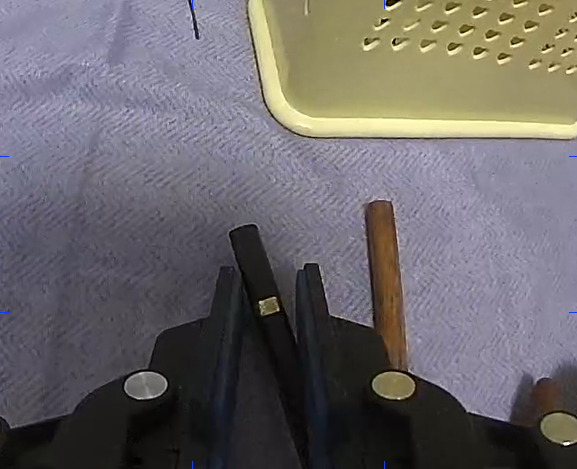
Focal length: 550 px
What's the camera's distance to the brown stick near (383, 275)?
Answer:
14.3 cm.
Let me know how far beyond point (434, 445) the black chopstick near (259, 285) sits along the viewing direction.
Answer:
6.4 cm.
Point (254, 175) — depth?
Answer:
14.8 cm.
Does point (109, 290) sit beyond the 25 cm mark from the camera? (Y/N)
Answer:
N.
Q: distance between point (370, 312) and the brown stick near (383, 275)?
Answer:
1.1 cm.
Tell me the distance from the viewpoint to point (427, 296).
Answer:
14.9 cm.
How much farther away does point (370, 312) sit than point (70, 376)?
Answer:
2.8 cm.
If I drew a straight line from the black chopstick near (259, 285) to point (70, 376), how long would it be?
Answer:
5.0 cm.
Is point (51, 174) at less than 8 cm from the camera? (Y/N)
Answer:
N.
